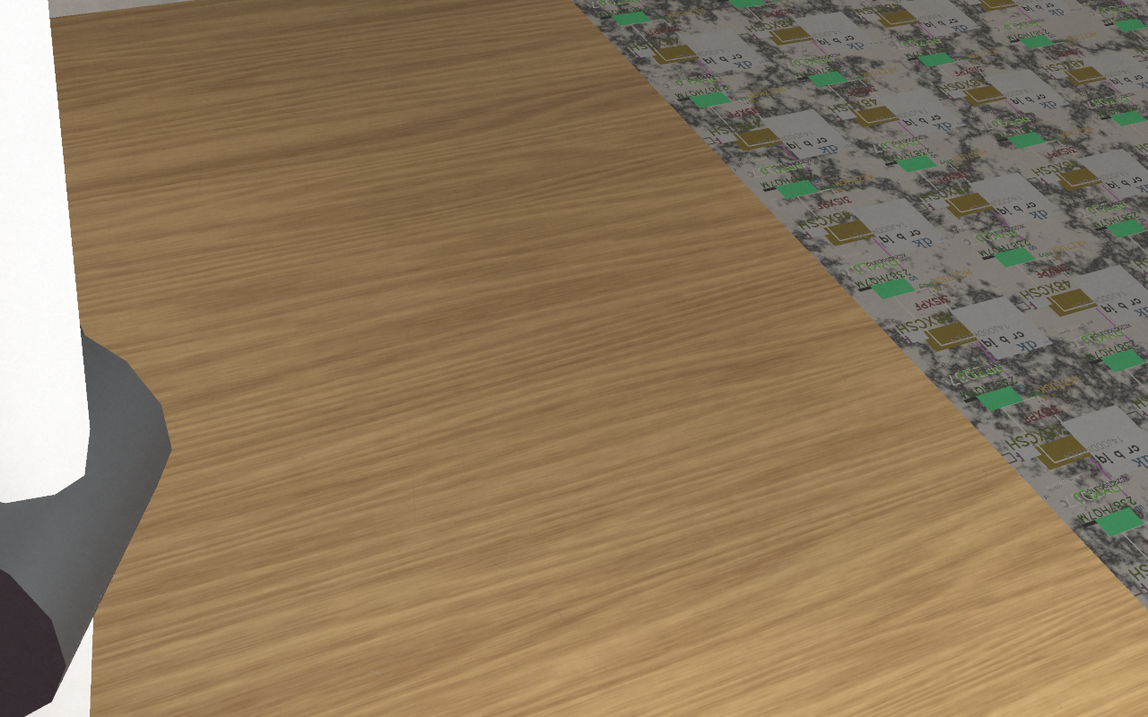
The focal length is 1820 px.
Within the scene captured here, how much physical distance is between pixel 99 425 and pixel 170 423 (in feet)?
1.032

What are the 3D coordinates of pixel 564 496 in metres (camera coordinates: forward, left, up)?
(0.736, 0.004, -0.056)

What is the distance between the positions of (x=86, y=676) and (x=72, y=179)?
42.0 cm

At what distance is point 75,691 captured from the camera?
17.60 inches

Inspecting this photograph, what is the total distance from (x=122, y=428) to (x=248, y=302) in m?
0.370

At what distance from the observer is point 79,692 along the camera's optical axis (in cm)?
45.0

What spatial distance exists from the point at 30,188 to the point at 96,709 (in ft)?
1.039

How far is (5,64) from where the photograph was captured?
32.4 cm

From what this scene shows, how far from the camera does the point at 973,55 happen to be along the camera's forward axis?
263.5cm

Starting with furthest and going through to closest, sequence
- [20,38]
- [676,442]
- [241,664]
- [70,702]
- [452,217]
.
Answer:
[452,217] → [676,442] → [241,664] → [70,702] → [20,38]

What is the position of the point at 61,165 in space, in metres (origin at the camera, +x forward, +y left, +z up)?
(0.360, 0.101, 0.038)

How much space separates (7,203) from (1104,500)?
5.799 ft

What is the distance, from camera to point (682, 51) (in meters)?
2.482

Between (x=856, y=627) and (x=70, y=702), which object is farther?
(x=856, y=627)

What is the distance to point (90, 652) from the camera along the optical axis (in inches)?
17.86

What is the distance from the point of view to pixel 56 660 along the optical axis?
1.282ft

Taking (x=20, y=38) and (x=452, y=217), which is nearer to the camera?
(x=20, y=38)

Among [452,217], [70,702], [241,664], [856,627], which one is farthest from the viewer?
[452,217]

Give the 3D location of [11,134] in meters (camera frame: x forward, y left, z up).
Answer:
(0.333, 0.103, 0.041)

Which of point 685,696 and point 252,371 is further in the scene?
point 252,371

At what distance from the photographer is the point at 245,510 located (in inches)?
27.43

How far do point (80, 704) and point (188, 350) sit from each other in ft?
1.040

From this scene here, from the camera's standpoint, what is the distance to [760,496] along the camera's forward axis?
2.489ft
